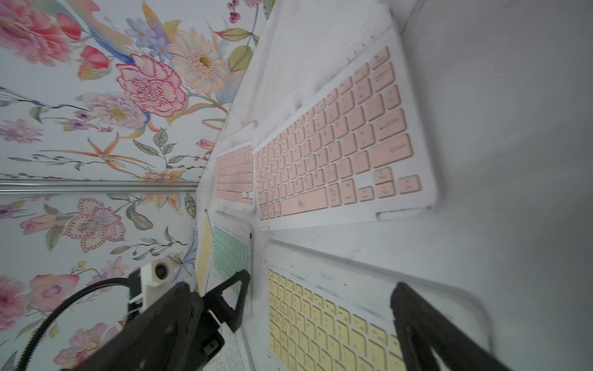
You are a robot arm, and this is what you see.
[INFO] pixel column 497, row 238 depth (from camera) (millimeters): 107
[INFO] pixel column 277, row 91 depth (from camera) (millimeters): 303
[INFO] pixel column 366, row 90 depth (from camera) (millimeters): 163
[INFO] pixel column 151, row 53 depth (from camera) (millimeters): 395
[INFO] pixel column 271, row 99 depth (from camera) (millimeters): 320
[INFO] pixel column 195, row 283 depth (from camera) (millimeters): 747
